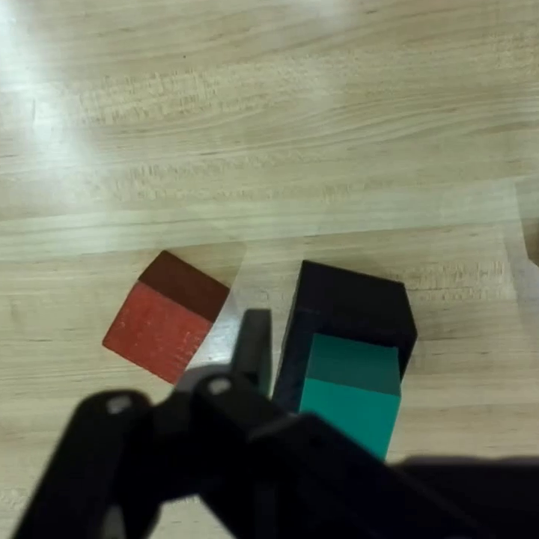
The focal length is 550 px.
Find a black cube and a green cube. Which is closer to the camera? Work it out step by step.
Black cube: at (355, 299), depth ≈ 30.8 cm
Green cube: at (357, 400), depth ≈ 24.7 cm
Depths: 24.7 < 30.8
Answer: green cube
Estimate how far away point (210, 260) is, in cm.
35.1
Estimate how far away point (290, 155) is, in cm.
32.3
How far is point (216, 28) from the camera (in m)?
0.300
